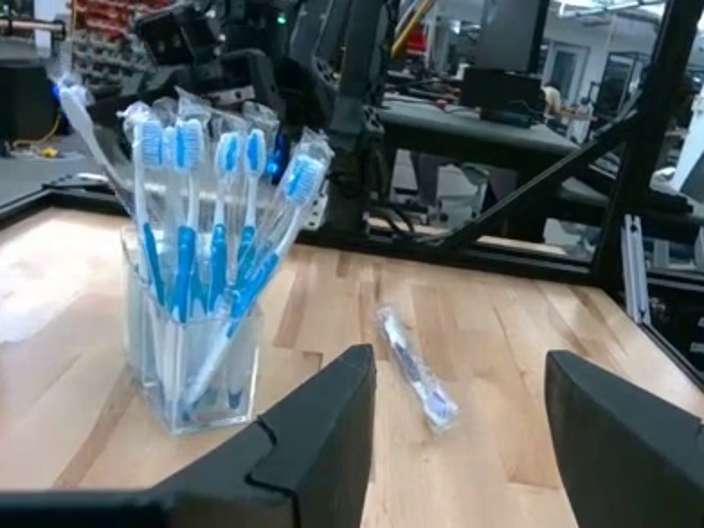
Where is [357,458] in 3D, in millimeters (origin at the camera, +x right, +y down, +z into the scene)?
(1, 29, 88)

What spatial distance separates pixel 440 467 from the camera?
0.318 m

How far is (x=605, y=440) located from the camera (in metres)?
0.077

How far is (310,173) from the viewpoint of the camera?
283 millimetres

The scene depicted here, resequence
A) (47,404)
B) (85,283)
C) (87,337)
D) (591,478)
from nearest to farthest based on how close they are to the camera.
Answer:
(591,478) → (47,404) → (87,337) → (85,283)

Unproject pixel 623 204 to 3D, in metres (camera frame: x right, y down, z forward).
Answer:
(0.321, -0.070, 0.659)

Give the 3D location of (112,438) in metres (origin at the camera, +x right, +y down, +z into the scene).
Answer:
(-0.124, 0.091, 0.315)

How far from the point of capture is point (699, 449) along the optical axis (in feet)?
0.208

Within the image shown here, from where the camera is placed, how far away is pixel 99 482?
11.33 inches

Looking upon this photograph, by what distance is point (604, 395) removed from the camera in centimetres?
8.1

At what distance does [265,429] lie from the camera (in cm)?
7.4

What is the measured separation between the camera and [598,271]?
67.3cm

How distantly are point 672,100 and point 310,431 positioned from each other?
678 millimetres

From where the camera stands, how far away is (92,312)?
1.383 ft

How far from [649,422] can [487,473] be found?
0.267 meters

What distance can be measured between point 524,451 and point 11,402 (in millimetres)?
288

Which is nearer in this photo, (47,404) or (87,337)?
(47,404)

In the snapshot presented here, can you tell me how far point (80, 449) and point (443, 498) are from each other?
7.33 inches

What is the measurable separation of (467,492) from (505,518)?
0.91 inches

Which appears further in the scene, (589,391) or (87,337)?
(87,337)

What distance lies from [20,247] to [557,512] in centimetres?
44.6

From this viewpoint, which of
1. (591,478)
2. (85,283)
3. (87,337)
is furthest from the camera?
(85,283)
